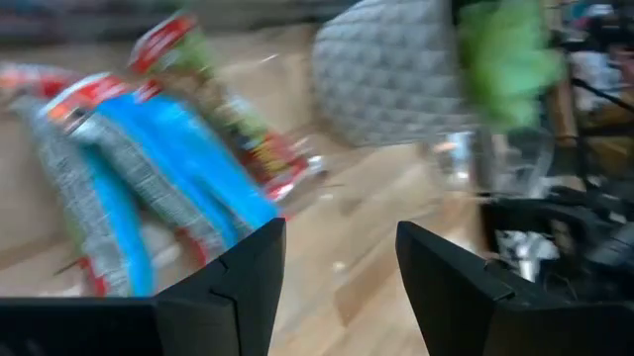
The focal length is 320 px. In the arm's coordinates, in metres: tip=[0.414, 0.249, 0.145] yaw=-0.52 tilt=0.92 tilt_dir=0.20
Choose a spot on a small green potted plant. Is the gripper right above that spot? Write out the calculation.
Small green potted plant: at (507, 64)
Spot straight below the gripper: (208, 241)
Offset right in the picture ~ 0.122 m
Offset up in the picture ~ 0.105 m
Picture right, in the arm's axes = (cos(yaw), sin(yaw)) = (cos(-0.52), sin(-0.52)) = (0.868, -0.497)
Picture up, in the arm's axes = (-sin(yaw), cos(yaw)) = (0.497, 0.868)
Move = offset right * picture right + offset up * picture up = 0.122 * (0.868, -0.497) + 0.105 * (0.497, 0.868) = (0.158, 0.031) m
Target = tip + move = (0.414, 0.249) + (0.158, 0.031) = (0.572, 0.280) m
Length of the move = sqrt(0.158**2 + 0.031**2) = 0.161 m
Lined up (within 0.02 m)? 0.161 >= 0.02, so no
